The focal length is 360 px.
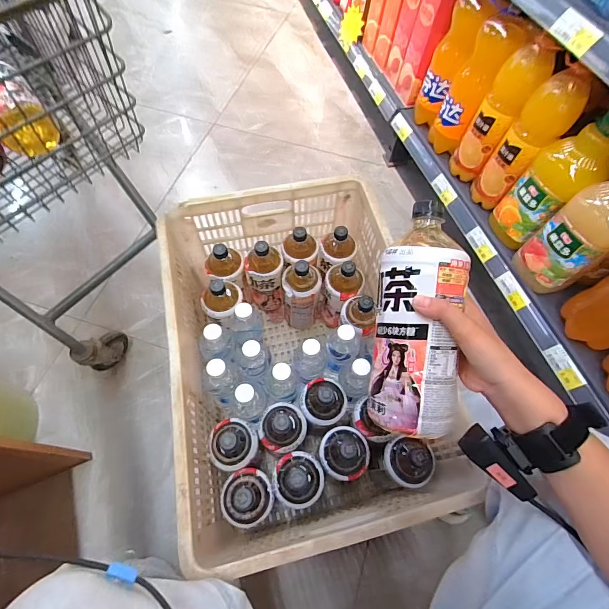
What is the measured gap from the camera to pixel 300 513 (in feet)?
2.389

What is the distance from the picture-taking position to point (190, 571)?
42.8 cm

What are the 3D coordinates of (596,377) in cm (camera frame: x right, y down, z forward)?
(53.6, 13.5, 66.0)

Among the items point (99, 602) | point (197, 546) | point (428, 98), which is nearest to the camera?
point (99, 602)

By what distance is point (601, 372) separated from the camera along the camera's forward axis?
2.192 feet

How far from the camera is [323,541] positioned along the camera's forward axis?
1.462ft

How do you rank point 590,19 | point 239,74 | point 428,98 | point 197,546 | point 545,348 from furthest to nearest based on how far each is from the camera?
point 239,74 > point 428,98 > point 545,348 > point 590,19 > point 197,546

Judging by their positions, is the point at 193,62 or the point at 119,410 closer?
the point at 119,410

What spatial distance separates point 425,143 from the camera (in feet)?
3.211

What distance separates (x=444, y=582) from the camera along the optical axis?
1.469 ft

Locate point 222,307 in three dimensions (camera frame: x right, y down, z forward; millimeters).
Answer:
(-169, 7, 744)

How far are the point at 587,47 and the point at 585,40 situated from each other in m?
0.016

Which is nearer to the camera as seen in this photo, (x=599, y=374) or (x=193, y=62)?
(x=599, y=374)

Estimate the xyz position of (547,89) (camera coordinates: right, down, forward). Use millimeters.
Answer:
(449, -397, 662)

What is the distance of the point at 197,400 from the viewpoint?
59.6 centimetres

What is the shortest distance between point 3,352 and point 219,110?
1024mm

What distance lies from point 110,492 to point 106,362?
0.269m

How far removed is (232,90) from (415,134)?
770 millimetres

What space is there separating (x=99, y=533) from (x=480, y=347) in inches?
31.43

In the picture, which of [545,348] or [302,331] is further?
[302,331]

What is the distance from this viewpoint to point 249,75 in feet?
4.651

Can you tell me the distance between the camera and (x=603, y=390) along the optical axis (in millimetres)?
650

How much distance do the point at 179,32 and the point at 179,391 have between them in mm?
1664
